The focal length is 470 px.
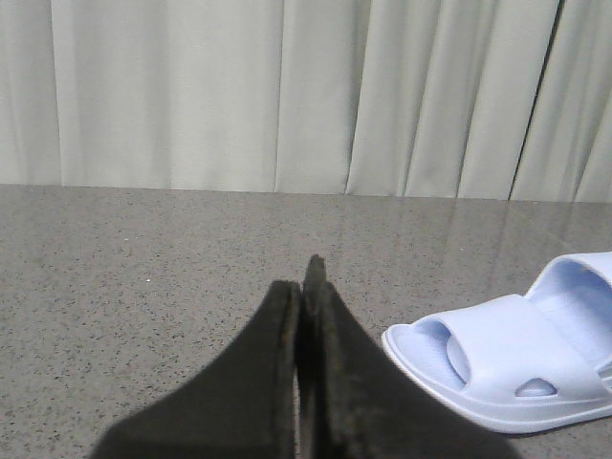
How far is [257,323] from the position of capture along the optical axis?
0.096m

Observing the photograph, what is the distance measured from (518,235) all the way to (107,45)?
0.624 meters

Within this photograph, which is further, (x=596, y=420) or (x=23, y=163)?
(x=23, y=163)

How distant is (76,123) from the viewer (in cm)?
67.7

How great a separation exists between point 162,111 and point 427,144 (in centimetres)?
41.6

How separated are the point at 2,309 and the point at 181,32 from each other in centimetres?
41.5

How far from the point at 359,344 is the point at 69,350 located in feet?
1.179

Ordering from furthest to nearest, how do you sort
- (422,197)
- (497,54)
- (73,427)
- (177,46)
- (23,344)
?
(422,197), (497,54), (177,46), (23,344), (73,427)

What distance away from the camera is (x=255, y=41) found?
0.663 metres

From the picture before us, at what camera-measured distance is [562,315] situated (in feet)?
1.287

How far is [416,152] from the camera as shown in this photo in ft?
2.500

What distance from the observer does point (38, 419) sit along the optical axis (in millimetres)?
310

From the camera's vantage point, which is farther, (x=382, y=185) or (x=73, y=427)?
(x=382, y=185)

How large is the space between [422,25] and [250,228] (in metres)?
0.385

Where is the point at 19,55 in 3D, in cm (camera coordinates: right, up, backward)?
(-38.3, 20.3, -63.0)

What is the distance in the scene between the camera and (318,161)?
2.439 feet

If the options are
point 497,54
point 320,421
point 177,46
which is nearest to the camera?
point 320,421

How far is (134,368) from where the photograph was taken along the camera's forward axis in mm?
361

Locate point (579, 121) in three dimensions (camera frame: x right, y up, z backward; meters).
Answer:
(0.452, 0.143, -0.785)

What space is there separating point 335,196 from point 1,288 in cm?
46.6

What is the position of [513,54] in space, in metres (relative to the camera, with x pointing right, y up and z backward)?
(0.314, 0.232, -0.717)

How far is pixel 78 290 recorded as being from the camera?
1.496 ft

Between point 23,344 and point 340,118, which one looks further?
point 340,118
